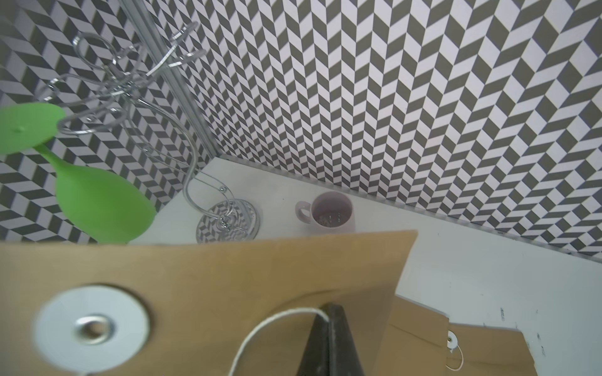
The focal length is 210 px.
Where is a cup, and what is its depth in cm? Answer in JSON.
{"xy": [331, 217], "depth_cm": 48.6}
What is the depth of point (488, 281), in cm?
40.2
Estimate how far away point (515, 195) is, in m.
0.386
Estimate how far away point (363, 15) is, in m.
0.307
